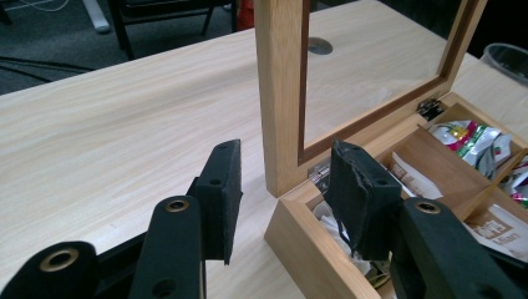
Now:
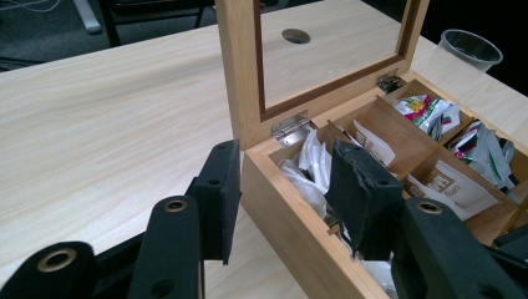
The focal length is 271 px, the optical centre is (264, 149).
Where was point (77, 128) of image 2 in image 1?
[91, 156]
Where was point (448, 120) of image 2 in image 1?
[498, 151]
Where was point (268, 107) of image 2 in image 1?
[306, 148]
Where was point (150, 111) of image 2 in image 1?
[167, 135]
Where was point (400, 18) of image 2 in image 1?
[445, 37]
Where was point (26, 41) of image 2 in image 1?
[36, 42]
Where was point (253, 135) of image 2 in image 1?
[289, 180]
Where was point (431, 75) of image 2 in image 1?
[468, 92]
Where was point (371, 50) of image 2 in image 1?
[414, 75]
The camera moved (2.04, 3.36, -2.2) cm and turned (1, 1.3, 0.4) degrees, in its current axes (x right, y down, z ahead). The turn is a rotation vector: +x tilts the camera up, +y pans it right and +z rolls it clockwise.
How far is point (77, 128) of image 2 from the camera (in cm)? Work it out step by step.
Match in image 1: (91, 156)
Lens distortion: small
Without the rotation = (91, 156) rotated by (-1, -1.3, -0.4) degrees = (82, 162)
Parallax in y = 162 - 128 = 34 px
Pixels from centre = 162 - 149 = 13 px
Depth = (focal length * move down - pixels from centre * move ahead) / parallax = (271 * 3.36 - 13 * (-2.2)) / 34 = (910.56 - (-28.6)) / 34 = 939.16 / 34 = 27.6 cm
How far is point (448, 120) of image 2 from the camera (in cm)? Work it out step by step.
Match in image 1: (498, 151)
Lens distortion: small
Without the rotation = (498, 151) rotated by (-1, -1.3, -0.4) degrees = (488, 154)
Parallax in x = 488 - 448 = 40 px
Pixels from centre = 488 - 264 = 224 px
Depth = (focal length * move right - pixels from centre * move ahead) / parallax = (271 * 2.04 - 224 * (-2.2)) / 40 = (552.84 - (-492.8)) / 40 = 1045.64 / 40 = 26.1 cm
